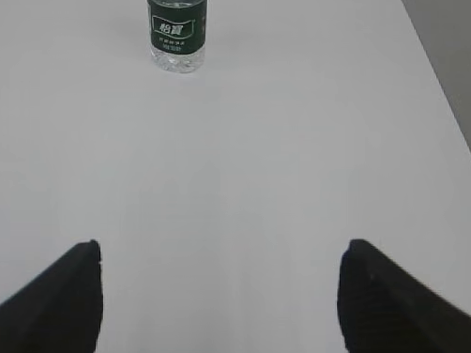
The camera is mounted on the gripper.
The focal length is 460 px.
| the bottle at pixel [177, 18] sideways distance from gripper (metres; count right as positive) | -0.03 |
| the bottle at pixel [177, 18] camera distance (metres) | 0.44 |
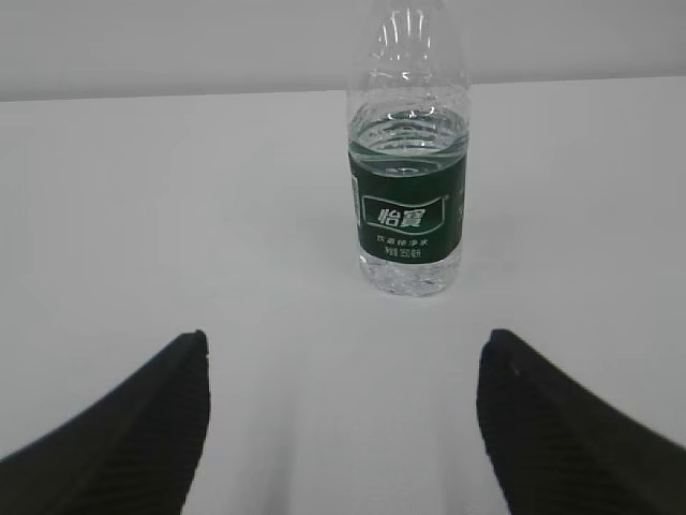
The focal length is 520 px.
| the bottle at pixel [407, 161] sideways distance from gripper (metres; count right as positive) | 0.03 |
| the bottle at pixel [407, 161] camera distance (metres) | 0.24 |
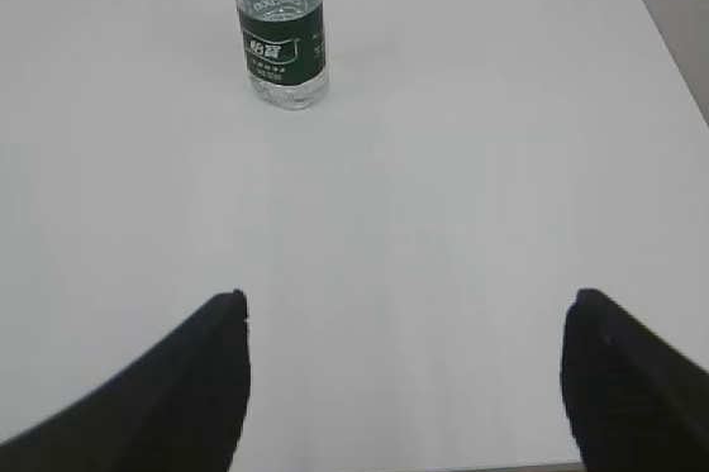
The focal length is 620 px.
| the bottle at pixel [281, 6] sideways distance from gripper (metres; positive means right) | -0.07 |
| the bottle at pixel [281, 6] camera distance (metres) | 0.40 |
